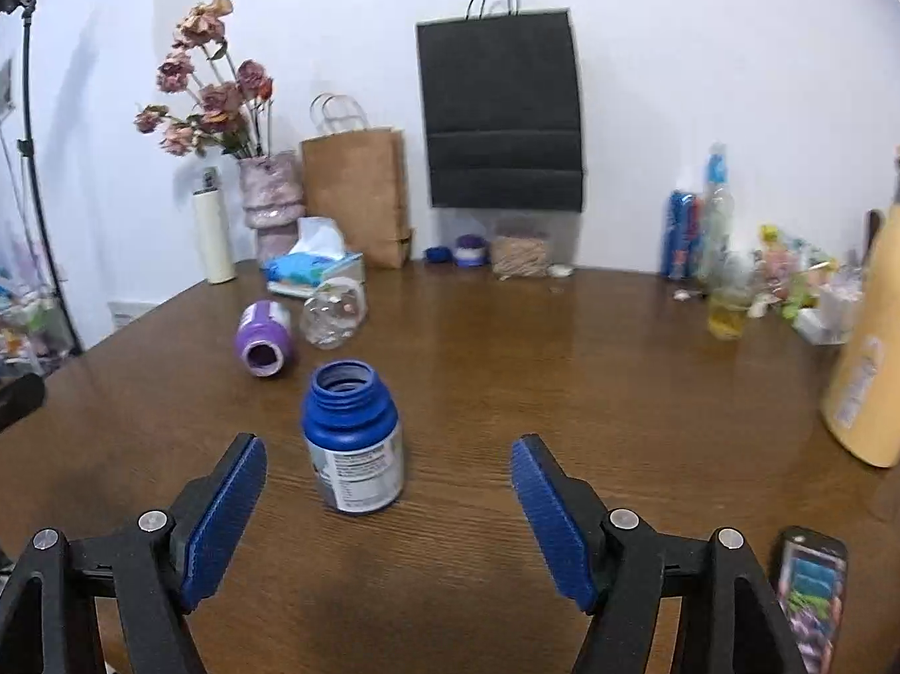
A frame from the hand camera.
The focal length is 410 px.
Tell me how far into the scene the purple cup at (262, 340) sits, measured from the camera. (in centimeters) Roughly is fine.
40 cm
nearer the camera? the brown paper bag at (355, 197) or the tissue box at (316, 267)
the tissue box
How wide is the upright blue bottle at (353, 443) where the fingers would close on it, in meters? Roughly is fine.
0.06 m
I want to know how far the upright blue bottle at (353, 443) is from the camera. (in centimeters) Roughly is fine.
23 cm
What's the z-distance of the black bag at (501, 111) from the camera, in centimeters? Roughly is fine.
52 cm
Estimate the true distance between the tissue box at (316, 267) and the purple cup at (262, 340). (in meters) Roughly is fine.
0.23 m
